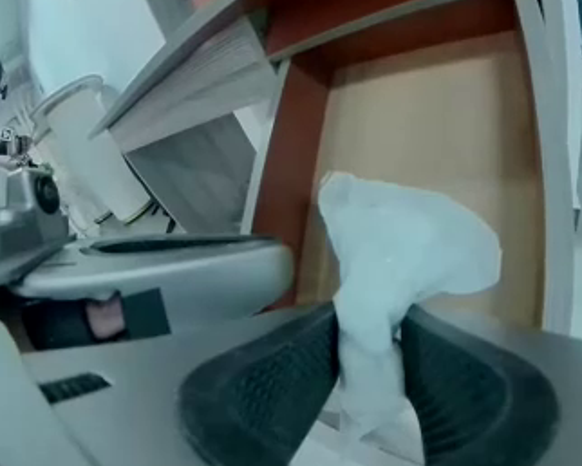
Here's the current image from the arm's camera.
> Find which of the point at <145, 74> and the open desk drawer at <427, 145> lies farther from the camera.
the point at <145, 74>
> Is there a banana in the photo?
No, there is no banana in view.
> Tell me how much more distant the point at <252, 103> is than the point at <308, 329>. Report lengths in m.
0.176 m
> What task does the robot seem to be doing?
It seems to be putting a soft white item into an open drawer or taking it out.
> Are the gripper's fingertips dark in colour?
Yes, they are black.
